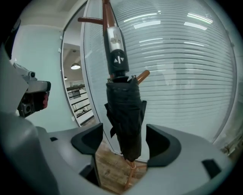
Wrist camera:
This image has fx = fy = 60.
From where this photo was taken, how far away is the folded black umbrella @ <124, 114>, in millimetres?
67
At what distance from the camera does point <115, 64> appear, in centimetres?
7.0
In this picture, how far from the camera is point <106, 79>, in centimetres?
31.0
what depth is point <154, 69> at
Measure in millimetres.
195
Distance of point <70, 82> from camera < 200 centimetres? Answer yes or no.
no
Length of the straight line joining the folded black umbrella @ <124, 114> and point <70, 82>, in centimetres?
500.5
